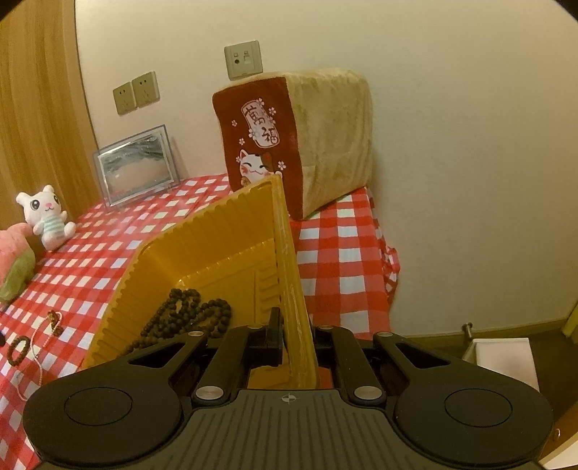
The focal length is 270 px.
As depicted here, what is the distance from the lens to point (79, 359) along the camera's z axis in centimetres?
23.5

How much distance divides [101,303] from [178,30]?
2.095 ft

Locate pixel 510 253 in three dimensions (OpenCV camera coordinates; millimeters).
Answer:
(701, 12, 641)

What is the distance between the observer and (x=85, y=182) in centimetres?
64.7

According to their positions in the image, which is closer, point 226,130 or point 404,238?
point 226,130

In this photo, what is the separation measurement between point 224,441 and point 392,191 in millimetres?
670

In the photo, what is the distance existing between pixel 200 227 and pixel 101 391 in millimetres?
241

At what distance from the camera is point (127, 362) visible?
2.53 inches

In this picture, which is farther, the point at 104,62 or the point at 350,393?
the point at 104,62

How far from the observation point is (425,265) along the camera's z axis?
729 millimetres

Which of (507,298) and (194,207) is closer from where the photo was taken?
(194,207)

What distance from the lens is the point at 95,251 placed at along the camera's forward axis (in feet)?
1.47

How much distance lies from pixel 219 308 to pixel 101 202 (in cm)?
73.3

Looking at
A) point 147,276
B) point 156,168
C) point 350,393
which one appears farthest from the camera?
point 156,168

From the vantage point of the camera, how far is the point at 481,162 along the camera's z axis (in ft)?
1.73

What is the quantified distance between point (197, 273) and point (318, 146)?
234 mm

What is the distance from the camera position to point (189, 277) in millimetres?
297

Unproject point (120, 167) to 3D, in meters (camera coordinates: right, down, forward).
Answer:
(-0.431, -0.210, 0.571)

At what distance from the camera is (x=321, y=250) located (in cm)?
34.7

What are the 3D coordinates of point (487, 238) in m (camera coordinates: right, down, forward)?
(0.579, -0.033, 0.636)

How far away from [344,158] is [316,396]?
0.40 metres

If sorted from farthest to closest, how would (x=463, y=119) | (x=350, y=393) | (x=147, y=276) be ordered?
(x=463, y=119)
(x=147, y=276)
(x=350, y=393)

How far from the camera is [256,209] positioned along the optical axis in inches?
10.65
